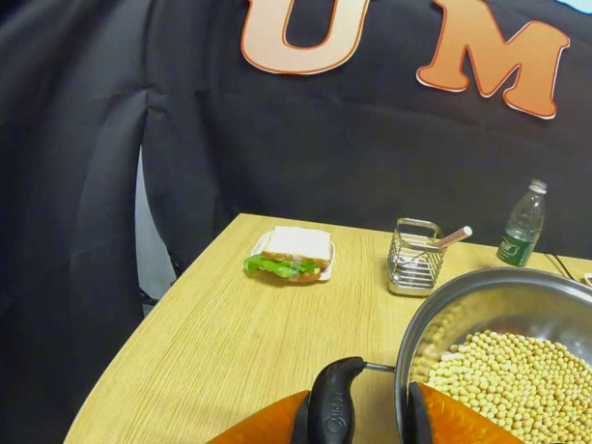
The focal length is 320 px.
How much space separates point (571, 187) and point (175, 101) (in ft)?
3.385

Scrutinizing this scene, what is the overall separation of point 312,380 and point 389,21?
29.10 inches

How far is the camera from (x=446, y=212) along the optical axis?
0.690 m

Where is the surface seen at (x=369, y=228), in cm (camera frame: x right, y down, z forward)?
(18.4, 1.7, 76.1)

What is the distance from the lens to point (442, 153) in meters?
0.632

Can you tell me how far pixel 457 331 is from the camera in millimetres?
206

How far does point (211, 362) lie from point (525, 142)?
2.560 ft

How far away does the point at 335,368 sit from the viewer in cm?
13.1

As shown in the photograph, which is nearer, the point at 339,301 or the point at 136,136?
the point at 339,301

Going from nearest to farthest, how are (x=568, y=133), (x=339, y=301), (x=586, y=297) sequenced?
(x=586, y=297) → (x=339, y=301) → (x=568, y=133)

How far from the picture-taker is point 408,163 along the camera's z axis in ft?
2.185

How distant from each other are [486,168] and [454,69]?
0.278 meters

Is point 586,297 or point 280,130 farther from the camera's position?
point 280,130

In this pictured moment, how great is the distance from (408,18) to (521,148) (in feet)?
1.415

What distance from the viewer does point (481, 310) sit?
21.1 centimetres

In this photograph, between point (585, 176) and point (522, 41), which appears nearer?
point (522, 41)

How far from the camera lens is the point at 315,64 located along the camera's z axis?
599 mm

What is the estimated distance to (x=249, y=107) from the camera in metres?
0.680

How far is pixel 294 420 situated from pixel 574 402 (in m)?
0.228

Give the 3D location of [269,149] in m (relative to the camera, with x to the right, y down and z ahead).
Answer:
(-0.067, -0.198, 0.725)

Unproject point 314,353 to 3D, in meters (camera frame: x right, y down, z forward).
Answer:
(0.015, 0.168, 0.319)

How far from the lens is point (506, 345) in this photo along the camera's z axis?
20.1 centimetres

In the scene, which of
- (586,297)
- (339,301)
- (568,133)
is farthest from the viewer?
(568,133)
